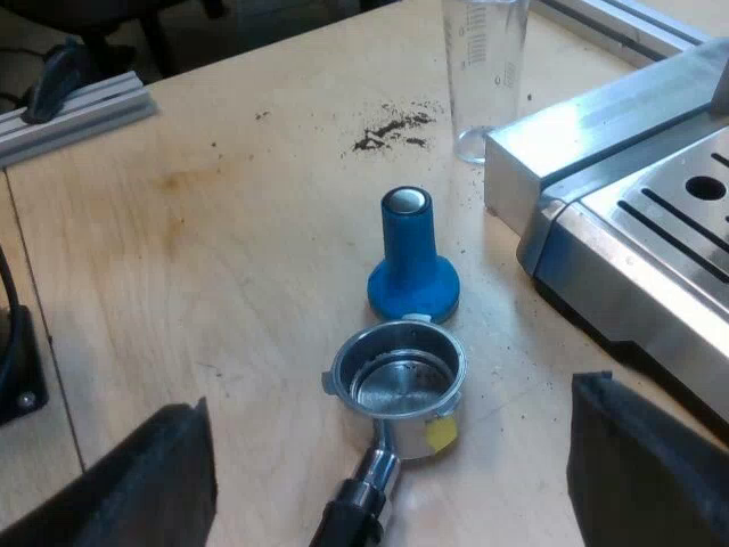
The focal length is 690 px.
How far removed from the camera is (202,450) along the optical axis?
4.18 inches

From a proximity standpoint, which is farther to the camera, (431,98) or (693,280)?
(431,98)

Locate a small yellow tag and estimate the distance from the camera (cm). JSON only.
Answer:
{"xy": [441, 433], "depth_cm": 29.7}

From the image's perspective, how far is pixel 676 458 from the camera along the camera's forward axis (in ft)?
0.271

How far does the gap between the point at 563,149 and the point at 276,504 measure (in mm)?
237

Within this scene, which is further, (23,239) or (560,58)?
(560,58)

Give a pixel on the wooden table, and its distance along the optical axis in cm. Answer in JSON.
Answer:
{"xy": [205, 262], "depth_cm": 42.3}

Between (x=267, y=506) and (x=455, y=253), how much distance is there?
0.589 ft

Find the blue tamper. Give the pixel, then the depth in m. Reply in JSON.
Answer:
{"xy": [411, 262], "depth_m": 0.351}

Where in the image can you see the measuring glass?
(484, 70)

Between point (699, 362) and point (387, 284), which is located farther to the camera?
point (387, 284)

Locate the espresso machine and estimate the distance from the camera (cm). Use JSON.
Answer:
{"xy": [661, 228], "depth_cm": 32.6}

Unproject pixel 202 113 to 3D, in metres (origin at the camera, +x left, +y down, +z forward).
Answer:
(0.133, -0.133, 0.539)

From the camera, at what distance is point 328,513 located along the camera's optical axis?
27.6 centimetres

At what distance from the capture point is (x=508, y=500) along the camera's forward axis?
0.984 ft

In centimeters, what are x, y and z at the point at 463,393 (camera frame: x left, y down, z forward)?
(-4.3, 5.3, 34.0)

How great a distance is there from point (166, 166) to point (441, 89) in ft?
0.693

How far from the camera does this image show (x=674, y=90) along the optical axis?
41.1cm

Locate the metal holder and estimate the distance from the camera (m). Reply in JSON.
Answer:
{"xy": [399, 381], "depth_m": 0.326}

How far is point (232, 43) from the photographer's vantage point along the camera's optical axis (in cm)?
194.6

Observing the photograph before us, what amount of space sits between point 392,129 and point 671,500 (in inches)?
17.39

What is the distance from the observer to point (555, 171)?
0.370 meters

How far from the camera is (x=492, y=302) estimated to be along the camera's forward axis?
1.241 ft
